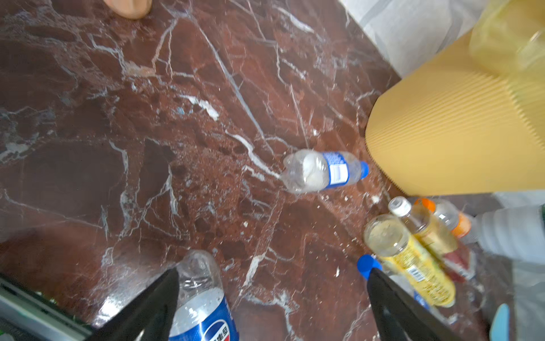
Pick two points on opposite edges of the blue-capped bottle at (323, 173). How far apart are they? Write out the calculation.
Real span ≈ 4.8 cm
Edges: (321, 152), (326, 188)
Span in the image = √((326 − 321)² + (188 − 152)²) = 36 px
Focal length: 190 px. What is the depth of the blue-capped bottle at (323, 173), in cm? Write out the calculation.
Distance = focal length × real span / span in the image = 190 × 4.8 / 36 = 25.3 cm
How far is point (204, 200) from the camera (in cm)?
23.7
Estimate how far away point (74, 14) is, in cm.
22.2
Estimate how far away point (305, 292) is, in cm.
26.7
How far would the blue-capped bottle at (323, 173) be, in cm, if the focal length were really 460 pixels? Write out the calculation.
Distance = focal length × real span / span in the image = 460 × 4.8 / 36 = 61.3 cm
